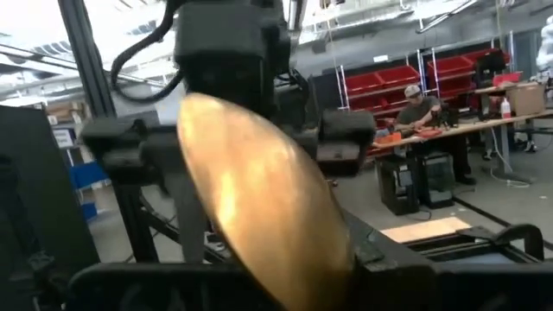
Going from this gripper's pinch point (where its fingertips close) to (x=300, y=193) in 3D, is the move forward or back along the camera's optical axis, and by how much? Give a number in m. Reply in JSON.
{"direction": "back", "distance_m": 0.048}

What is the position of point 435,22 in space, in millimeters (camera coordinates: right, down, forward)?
(2390, -2030, 4170)

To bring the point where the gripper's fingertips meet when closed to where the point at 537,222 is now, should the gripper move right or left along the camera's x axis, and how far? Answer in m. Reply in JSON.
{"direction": "right", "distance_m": 1.880}

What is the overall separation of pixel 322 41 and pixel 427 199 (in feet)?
9.38

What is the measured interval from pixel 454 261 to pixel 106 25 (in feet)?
13.40

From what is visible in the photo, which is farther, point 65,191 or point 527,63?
point 527,63

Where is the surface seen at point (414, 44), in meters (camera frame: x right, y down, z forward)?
(2.098, -1.721, 4.225)

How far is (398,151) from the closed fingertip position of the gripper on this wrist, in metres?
2.90

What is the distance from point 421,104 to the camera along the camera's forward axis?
9.892 ft

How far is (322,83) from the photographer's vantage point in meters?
4.02

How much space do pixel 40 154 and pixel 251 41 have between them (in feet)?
10.50

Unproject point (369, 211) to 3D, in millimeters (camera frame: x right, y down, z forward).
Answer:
(929, 550, 2803)

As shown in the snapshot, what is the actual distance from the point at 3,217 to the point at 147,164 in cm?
61.2

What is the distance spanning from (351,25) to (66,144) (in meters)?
4.25

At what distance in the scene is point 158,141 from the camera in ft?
0.56

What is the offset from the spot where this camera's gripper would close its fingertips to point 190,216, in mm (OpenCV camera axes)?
(-60, 16, 50)

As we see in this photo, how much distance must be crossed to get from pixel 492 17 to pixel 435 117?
8.175 feet

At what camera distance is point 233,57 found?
0.480 ft

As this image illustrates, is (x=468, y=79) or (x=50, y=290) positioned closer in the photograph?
(x=50, y=290)

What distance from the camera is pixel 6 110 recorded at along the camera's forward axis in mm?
2283

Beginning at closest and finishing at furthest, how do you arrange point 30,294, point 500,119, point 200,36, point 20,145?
point 200,36
point 30,294
point 20,145
point 500,119

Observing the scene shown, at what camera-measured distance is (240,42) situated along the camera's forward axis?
0.15m

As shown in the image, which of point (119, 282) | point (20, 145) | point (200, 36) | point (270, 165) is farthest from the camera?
point (20, 145)

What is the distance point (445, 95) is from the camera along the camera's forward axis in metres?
3.65

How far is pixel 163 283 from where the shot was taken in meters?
0.03

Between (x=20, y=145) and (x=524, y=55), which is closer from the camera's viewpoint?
(x=20, y=145)

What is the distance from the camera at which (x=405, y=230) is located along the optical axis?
71.2 centimetres
